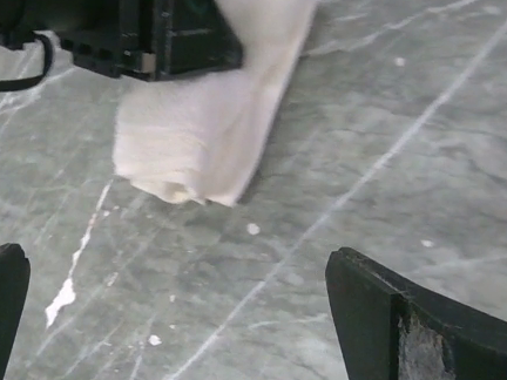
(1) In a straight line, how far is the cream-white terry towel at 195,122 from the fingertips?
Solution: Looks like 16.1 cm.
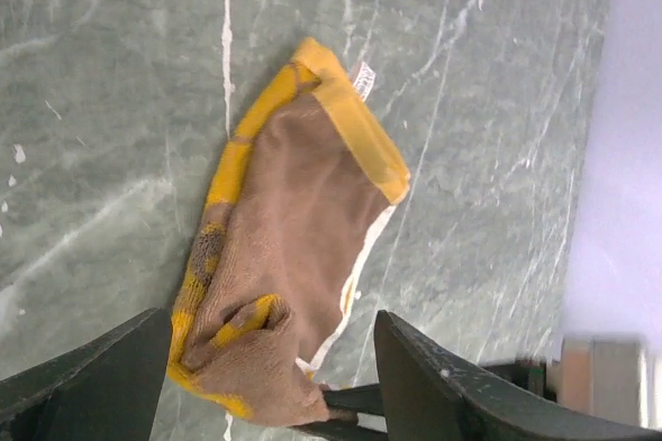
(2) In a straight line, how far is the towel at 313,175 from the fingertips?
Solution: Looks like 14.6 cm.
